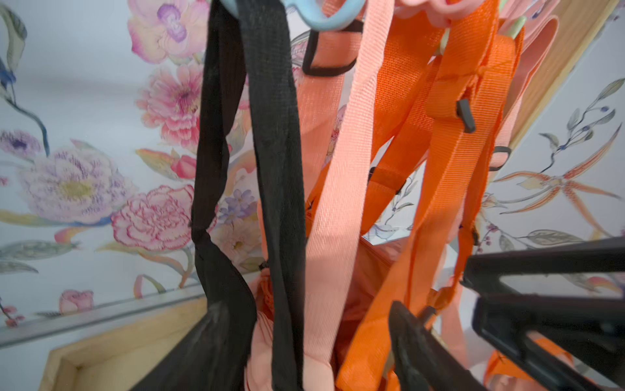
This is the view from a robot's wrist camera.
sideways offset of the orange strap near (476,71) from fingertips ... Right by 0.08 m.
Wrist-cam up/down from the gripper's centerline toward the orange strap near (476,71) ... Up.
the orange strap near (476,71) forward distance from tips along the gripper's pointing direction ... 0.06 m.
